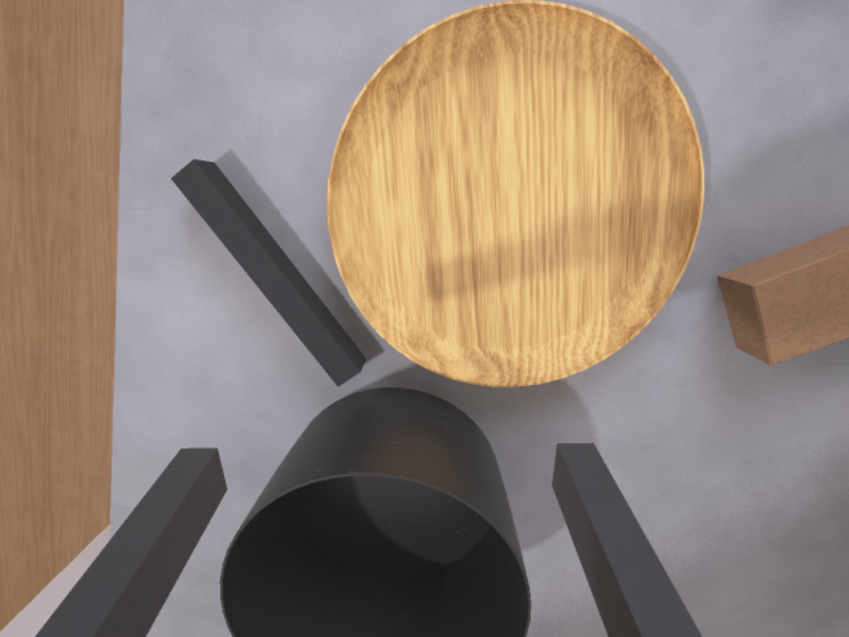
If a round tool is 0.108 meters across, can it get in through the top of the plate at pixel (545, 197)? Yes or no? yes
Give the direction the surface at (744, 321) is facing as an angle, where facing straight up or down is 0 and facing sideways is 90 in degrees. 90
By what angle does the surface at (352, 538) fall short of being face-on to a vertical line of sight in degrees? 0
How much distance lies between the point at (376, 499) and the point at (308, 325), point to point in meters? 0.104
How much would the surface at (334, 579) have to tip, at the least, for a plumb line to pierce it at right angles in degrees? 87
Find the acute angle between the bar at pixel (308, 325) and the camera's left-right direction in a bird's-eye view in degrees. 55
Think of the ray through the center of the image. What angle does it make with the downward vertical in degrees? 16
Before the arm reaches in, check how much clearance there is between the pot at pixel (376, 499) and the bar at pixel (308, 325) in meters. 0.011
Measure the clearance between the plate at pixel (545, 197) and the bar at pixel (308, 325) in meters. 0.017
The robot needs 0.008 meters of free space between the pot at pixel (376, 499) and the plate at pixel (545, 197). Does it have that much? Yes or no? yes
